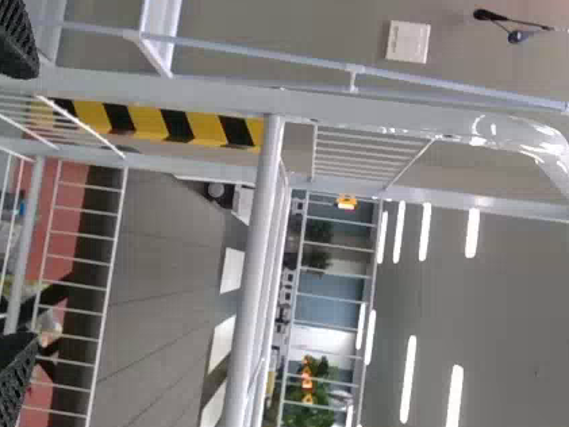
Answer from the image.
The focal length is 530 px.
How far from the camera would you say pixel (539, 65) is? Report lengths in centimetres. 157.8
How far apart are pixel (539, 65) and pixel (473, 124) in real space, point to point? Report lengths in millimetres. 1489
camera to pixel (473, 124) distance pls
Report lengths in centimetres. 28.8
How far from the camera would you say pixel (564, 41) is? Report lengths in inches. 62.4
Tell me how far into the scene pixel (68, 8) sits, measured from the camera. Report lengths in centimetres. 168.9
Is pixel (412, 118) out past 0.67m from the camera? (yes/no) No
